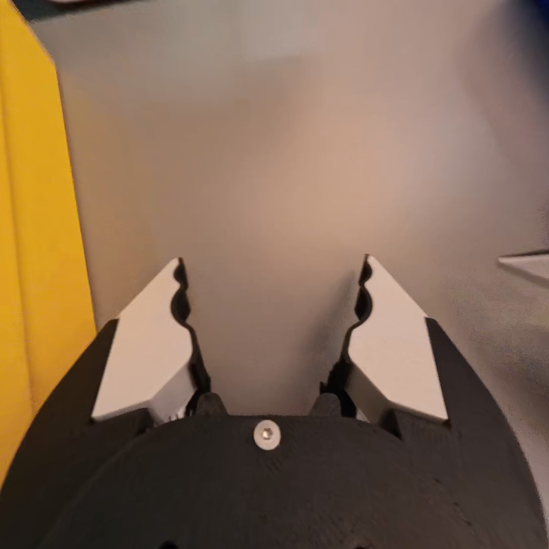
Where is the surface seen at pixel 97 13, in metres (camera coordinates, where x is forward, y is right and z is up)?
(0.200, -0.154, 0.227)

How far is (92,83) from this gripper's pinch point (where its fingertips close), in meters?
0.203

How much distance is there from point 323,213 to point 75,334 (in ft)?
0.551

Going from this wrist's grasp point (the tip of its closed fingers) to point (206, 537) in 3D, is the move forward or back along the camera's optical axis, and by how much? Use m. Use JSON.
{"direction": "back", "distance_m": 0.115}

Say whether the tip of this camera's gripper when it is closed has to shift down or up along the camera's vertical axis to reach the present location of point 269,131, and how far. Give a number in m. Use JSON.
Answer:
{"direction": "up", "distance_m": 0.098}

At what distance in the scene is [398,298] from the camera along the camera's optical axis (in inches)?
3.72

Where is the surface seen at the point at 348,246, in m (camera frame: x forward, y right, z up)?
(0.162, 0.052, 0.020)

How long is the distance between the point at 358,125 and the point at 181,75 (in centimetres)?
15.0

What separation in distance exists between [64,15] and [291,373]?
0.347 metres

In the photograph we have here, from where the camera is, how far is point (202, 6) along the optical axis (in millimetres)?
206

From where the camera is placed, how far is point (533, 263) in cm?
11.5

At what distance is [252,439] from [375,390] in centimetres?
3.5

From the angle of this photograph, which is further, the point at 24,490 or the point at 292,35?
the point at 292,35

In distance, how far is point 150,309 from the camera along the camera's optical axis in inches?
3.54

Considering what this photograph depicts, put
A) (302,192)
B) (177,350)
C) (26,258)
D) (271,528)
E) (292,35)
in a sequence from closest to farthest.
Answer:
(271,528) → (177,350) → (26,258) → (302,192) → (292,35)

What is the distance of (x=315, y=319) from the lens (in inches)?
5.92

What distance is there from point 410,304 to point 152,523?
0.314 feet

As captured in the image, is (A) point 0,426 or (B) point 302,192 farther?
(B) point 302,192

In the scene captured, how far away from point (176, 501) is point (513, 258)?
0.172m

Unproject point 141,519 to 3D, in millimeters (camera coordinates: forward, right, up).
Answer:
(40, -23, -42)

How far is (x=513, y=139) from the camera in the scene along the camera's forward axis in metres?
0.185

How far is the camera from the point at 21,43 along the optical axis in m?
0.148

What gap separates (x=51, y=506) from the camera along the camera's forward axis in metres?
0.044

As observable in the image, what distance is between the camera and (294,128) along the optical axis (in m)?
0.181

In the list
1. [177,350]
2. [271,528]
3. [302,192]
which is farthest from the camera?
[302,192]

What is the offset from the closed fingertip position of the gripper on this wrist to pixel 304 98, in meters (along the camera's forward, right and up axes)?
(0.035, 0.025, 0.129)

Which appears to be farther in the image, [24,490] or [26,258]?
[26,258]
